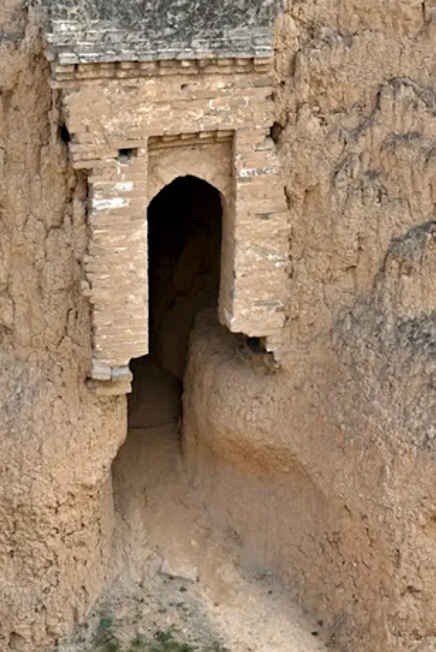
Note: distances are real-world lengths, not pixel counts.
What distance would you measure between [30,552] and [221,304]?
11.5 feet

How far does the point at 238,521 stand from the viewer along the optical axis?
45.5ft

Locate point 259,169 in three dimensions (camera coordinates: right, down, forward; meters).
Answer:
(0.44, -1.67, 11.94)

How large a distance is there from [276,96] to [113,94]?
1.87 m

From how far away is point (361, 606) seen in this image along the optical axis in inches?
507

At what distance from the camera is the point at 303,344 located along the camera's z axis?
42.0 ft

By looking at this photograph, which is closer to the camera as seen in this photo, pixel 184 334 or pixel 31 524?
pixel 31 524

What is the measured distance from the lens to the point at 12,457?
12.2 meters

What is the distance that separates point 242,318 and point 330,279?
1079 mm

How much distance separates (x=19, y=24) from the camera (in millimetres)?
11577

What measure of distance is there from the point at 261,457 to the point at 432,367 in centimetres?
250

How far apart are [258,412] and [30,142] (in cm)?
404

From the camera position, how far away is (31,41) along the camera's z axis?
11.4m

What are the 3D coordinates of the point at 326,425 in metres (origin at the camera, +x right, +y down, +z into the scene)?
(1.22, 1.12, 12.74)

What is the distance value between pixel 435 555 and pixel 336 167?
436cm

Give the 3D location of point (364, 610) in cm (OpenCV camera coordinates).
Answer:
(166, 322, 1285)

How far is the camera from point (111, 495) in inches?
539

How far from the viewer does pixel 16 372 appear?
40.3ft

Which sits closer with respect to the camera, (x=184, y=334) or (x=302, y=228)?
(x=302, y=228)

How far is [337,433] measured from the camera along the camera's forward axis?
41.4 feet

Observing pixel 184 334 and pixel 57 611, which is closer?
pixel 57 611
